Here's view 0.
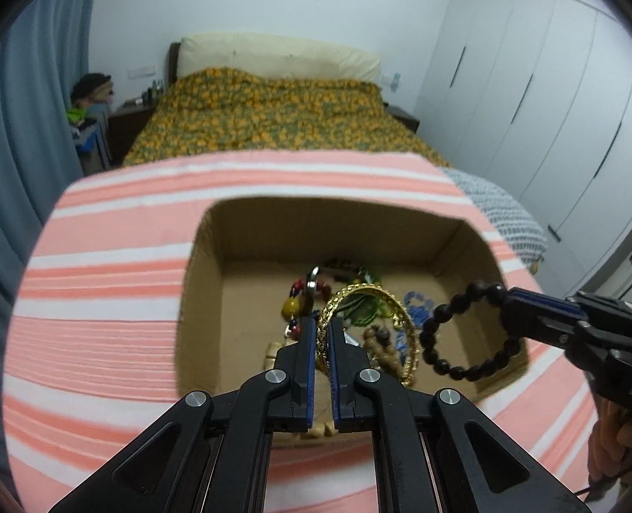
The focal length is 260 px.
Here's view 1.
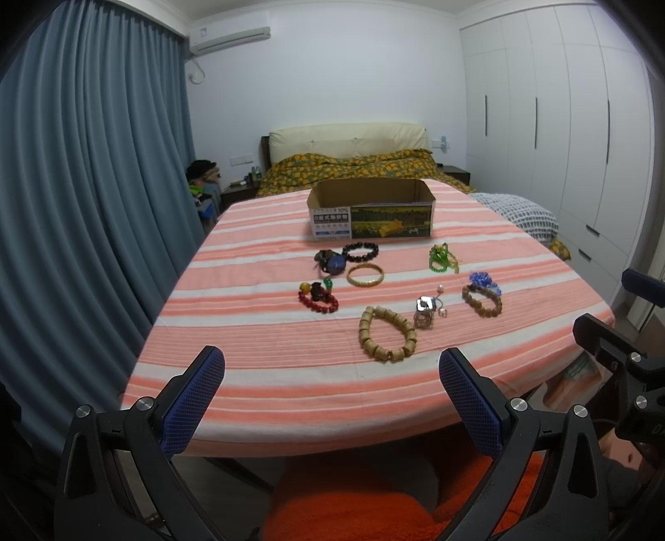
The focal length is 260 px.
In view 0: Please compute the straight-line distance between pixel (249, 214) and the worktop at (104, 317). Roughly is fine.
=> About 20 cm.
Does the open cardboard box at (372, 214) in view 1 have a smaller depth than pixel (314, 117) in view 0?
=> Yes.
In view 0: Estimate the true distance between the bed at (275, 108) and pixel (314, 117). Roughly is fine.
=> About 27 cm.
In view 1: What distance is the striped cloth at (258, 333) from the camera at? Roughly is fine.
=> About 36 cm.
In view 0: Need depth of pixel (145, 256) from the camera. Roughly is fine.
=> About 27 cm.
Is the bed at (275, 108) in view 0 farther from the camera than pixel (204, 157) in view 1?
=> No.
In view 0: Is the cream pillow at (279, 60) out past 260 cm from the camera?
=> No.
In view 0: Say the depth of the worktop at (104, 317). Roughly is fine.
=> About 20 cm.
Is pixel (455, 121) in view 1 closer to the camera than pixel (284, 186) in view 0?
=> No.
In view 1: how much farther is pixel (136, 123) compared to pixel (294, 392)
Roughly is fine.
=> About 88 cm.
